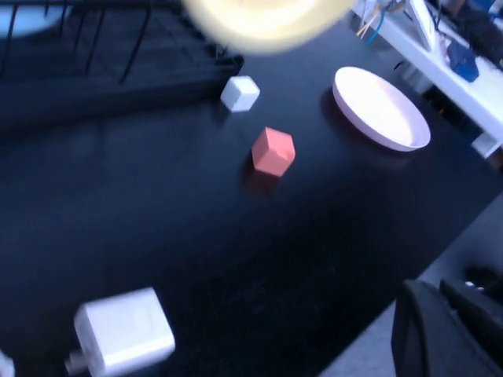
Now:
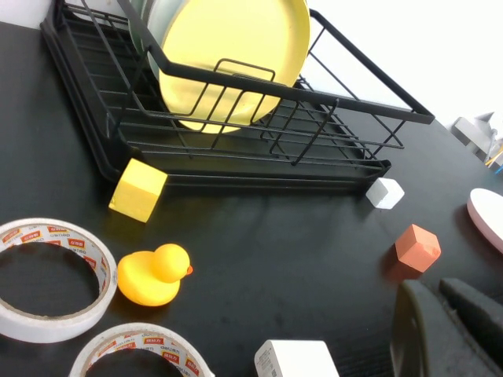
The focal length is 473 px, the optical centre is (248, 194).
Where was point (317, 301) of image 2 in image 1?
[157, 238]
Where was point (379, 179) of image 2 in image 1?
[231, 79]
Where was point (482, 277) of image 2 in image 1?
[343, 166]
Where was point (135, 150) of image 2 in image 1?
out of view
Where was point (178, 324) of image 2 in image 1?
out of view
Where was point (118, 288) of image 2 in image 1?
out of view
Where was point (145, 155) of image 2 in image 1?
out of view
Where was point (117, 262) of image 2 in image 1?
out of view
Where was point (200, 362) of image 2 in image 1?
out of view
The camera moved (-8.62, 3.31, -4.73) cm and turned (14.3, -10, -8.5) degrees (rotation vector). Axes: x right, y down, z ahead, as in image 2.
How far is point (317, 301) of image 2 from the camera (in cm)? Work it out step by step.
Same point in image 1: (157, 238)
Lens distortion: small
Corrected for the turn = (157, 238) rotated by (-14.3, 10, 8.5) degrees = (224, 352)
Shift in x = 224 − 317 = -93 px
Pixels from centre = 224 − 248 = -24 px
Depth = (focal length × move right − pixels from centre × move ahead) / shift = (473 × (-8.62) − (-24) × (-4.73)) / (-93) = (-4077.26 − 113.52) / (-93) = -4190.78 / (-93) = 45.1 cm
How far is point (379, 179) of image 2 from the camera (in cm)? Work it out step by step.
Same point in image 1: (231, 79)
Lens distortion: small
Corrected for the turn = (231, 79) rotated by (-14.3, 10, 8.5) degrees = (322, 203)
Shift in x = 322 − 379 = -57 px
Pixels from centre = 322 − 248 = 74 px
Depth = (focal length × move right − pixels from centre × move ahead) / shift = (473 × (-8.62) − 74 × (-4.73)) / (-57) = (-4077.26 − (-350.02)) / (-57) = -3727.24 / (-57) = 65.4 cm
